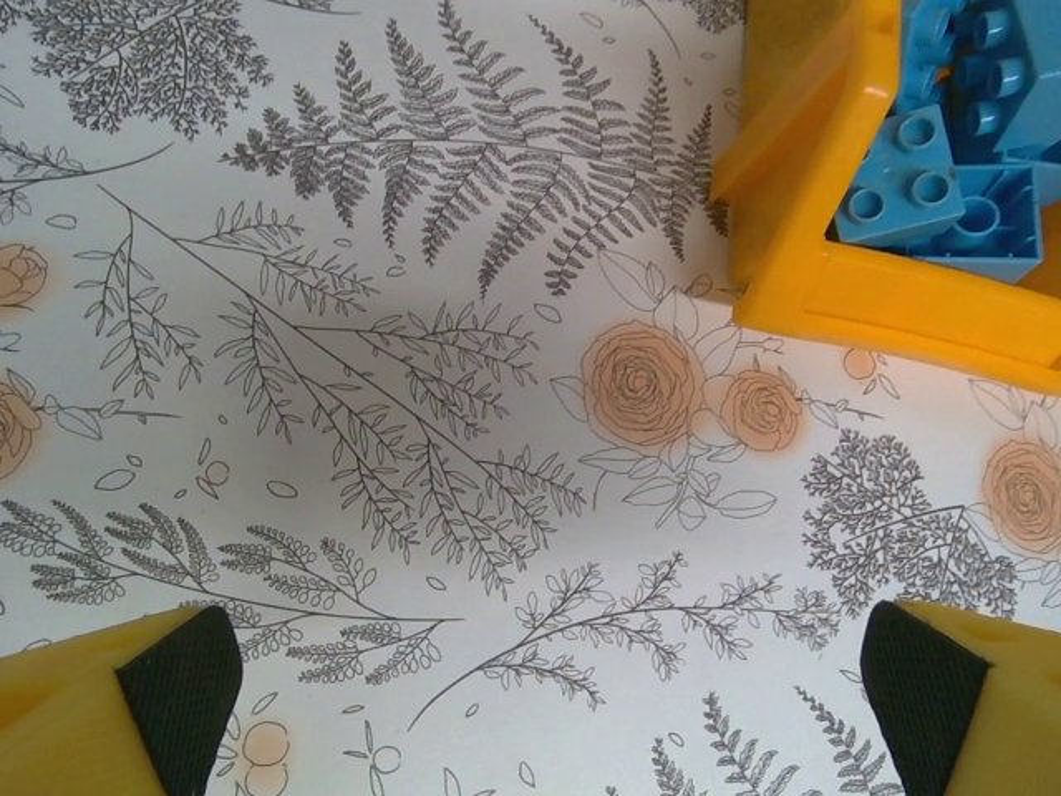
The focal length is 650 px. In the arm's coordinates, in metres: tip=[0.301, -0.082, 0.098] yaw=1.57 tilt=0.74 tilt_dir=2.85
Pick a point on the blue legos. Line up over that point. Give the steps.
Blue legos: pixel (945, 184)
Spot straight below the gripper: (466, 603)
Error right in the image ≈ 0.118 m
Error up in the image ≈ 0.106 m
Image right, in the arm's axes = (cos(yaw), sin(yaw)) = (cos(1.57), sin(1.57)) = (0.001, 1.000)
Image up, in the arm's axes = (-sin(yaw), cos(yaw)) = (-1.000, 0.001)
Move = error right × image right + error up × image up = 0.118 × (0.001, 1.000) + 0.106 × (-1.000, 0.001) = (-0.106, 0.118) m
New position = tip + move = (0.301, -0.082) + (-0.106, 0.118) = (0.195, 0.036) m
Length of the move = √((-0.106)² + 0.118²) = 0.159 m
Lined up before moving (within 0.02 m)? 0.159 ≥ 0.02, so no
